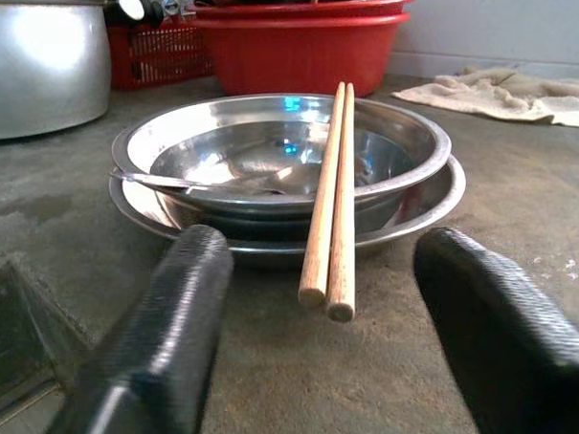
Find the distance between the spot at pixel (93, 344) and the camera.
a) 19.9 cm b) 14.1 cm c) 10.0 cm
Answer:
b
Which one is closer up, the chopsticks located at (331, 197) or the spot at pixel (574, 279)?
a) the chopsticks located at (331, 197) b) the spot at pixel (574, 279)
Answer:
a
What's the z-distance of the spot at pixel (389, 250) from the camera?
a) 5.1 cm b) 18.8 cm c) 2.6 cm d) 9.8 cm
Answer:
b
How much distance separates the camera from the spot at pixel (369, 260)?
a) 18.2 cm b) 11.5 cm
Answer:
a
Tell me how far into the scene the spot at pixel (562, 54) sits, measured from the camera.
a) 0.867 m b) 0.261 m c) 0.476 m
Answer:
c
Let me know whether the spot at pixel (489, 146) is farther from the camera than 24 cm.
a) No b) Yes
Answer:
b
